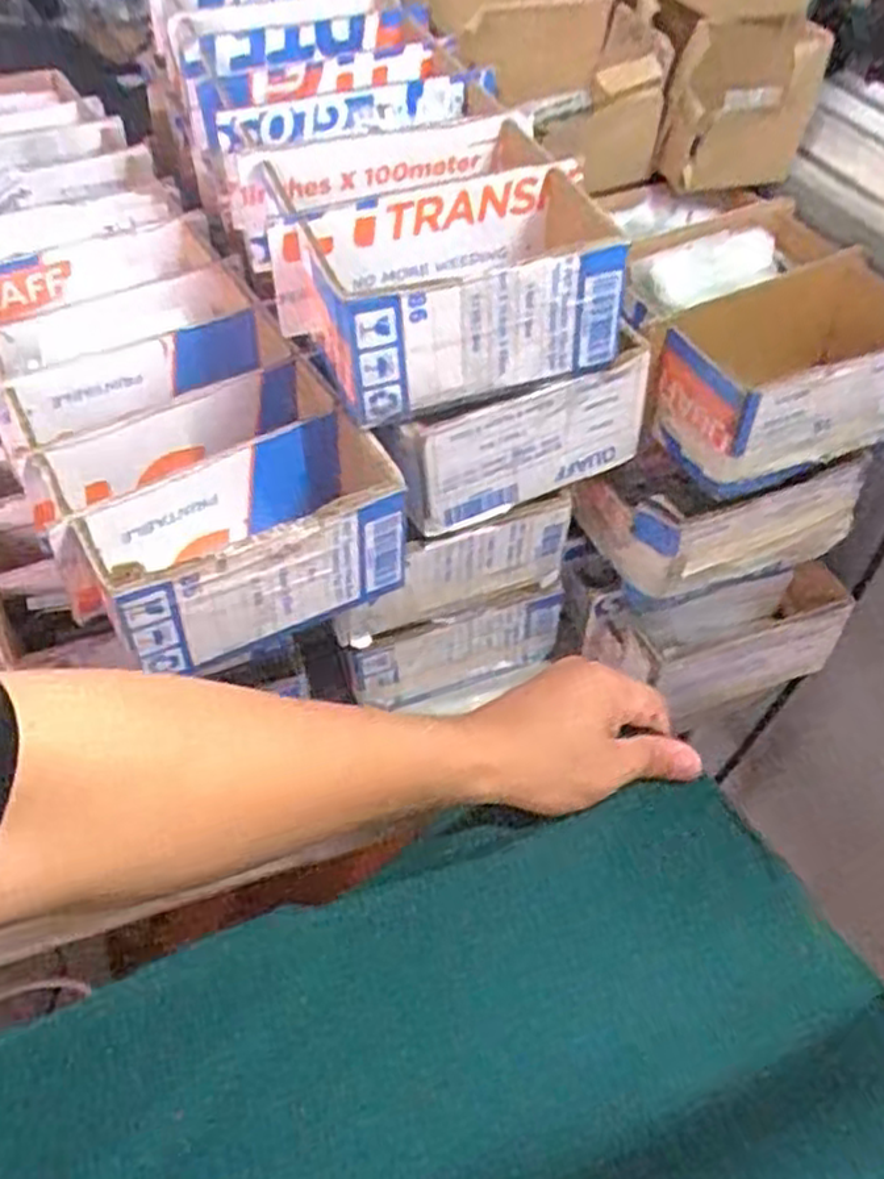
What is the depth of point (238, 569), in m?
0.435
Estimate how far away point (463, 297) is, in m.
0.462
